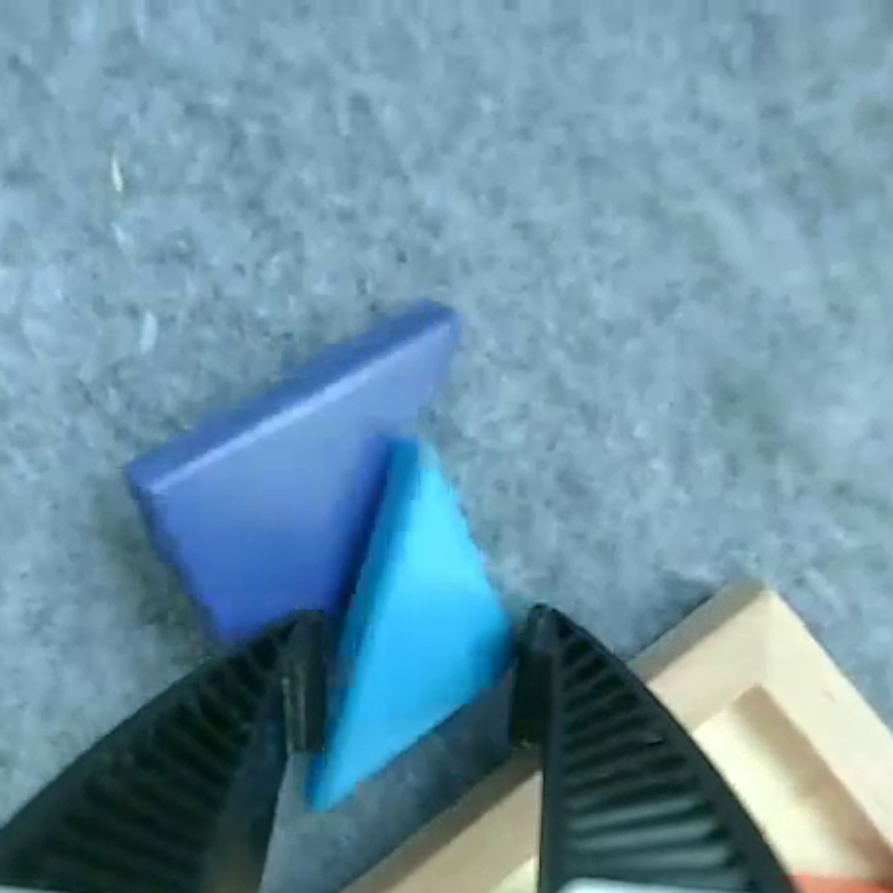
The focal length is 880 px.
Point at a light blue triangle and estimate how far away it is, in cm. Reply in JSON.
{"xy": [403, 608], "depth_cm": 11.2}
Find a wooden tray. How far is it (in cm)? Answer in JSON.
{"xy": [747, 624], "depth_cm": 11.5}
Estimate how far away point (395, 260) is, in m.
0.119
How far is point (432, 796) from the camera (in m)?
0.128
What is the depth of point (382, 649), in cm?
11.1
